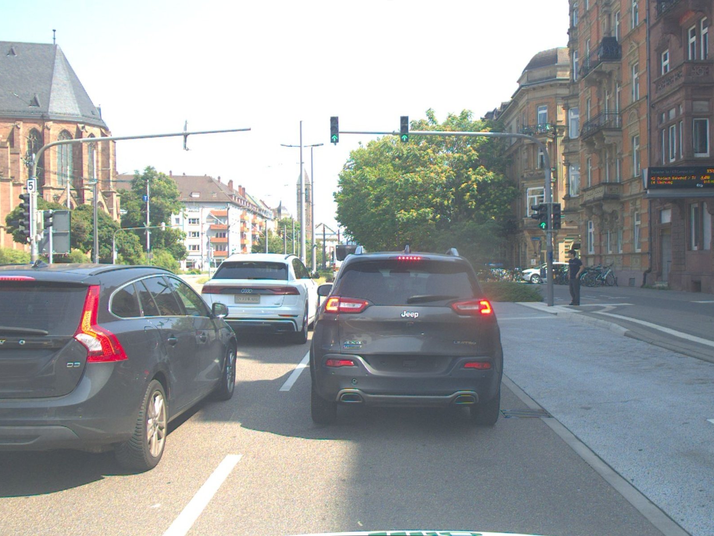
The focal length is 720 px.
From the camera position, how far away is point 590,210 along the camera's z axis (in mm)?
42006

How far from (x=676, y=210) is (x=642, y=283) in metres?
4.94

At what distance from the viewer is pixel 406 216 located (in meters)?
62.0

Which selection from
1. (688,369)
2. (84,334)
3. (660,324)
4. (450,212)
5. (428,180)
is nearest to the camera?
(84,334)

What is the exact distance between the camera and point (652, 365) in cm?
1005

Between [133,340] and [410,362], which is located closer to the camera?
[133,340]

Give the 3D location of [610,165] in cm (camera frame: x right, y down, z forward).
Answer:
(1446, -557, 4055)

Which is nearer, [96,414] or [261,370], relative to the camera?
[96,414]

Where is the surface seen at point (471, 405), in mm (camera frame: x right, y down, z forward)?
(1090, 1246, 6823)

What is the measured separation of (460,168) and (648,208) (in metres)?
28.7

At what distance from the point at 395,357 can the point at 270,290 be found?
700 centimetres

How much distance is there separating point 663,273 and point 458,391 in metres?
31.0

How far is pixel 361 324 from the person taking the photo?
6.34 metres

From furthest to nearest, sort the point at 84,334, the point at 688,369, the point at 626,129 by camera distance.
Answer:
the point at 626,129, the point at 688,369, the point at 84,334

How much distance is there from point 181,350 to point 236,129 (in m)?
18.0

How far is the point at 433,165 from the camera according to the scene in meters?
62.4

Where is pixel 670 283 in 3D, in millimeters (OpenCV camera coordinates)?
(14297, 688, 32374)

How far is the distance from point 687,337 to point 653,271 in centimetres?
2327

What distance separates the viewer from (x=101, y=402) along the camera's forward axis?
4787 millimetres

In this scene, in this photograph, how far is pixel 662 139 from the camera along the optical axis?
30.3m

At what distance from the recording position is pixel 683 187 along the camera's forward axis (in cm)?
1558

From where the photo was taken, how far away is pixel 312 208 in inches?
2163
